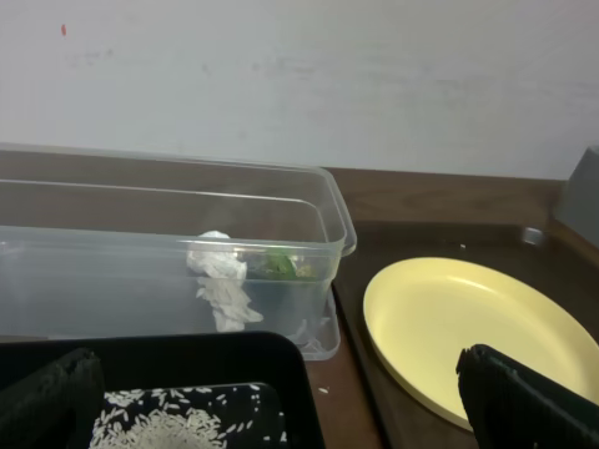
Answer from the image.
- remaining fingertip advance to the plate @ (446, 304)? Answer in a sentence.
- For the fingertips to be even with the plate @ (446, 304), the arm must advance 226 mm.
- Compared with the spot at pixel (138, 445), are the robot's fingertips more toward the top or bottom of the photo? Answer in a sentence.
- The robot's fingertips are closer to the top edge than the spot at pixel (138, 445).
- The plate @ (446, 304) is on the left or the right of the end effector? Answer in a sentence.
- In the photo, the plate @ (446, 304) is found to the right of the gripper.
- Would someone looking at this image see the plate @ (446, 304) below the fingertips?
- No.
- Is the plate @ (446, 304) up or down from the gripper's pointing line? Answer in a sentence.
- In the tool frame, the vertical direction toward the plate @ (446, 304) is down.
